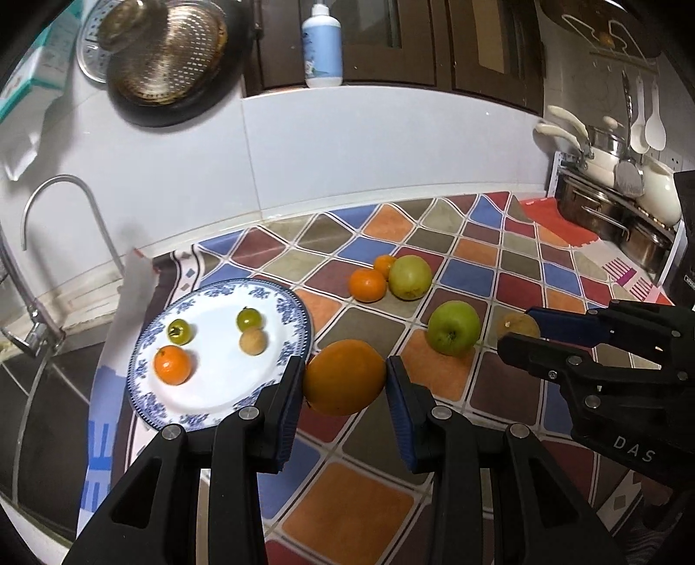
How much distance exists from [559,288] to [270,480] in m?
0.415

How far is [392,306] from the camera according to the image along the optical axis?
295mm

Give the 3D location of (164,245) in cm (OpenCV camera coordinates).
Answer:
(-30.5, -8.4, 37.3)

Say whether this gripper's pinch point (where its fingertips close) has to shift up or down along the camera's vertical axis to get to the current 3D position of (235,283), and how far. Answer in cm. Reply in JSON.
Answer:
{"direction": "up", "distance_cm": 5.0}

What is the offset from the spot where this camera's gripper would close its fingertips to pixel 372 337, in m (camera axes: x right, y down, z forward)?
(0.028, 0.007, 0.131)

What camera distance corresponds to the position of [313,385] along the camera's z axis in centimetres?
10.7

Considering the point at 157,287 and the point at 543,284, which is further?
the point at 157,287

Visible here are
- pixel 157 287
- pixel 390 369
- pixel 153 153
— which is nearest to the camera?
pixel 390 369

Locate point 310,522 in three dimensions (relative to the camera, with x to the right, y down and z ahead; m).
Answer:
(-0.022, 0.152, 0.130)

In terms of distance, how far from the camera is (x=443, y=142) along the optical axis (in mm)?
411

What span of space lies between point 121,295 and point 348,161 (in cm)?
39.4

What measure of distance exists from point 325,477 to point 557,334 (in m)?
0.180

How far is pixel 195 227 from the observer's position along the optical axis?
37.8cm

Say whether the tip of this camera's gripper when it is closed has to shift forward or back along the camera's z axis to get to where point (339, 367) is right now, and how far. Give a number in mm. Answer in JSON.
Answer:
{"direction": "back", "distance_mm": 23}

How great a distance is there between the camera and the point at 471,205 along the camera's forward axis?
46.1 cm

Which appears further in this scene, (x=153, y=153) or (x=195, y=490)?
(x=153, y=153)

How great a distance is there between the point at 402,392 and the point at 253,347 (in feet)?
0.600

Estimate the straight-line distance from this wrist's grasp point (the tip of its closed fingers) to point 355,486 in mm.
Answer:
101

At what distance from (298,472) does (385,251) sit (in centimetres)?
31.3

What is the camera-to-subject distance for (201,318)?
0.962ft

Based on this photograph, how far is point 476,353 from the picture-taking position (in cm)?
23.3

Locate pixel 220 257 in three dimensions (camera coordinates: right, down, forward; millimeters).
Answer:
(-197, -60, 392)

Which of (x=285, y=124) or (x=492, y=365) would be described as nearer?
(x=492, y=365)

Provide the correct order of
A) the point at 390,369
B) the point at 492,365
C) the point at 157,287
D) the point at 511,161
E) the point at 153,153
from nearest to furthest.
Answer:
1. the point at 390,369
2. the point at 492,365
3. the point at 153,153
4. the point at 157,287
5. the point at 511,161

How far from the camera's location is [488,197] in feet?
1.539

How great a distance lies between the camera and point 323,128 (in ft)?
1.145

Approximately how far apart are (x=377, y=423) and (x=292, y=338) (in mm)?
114
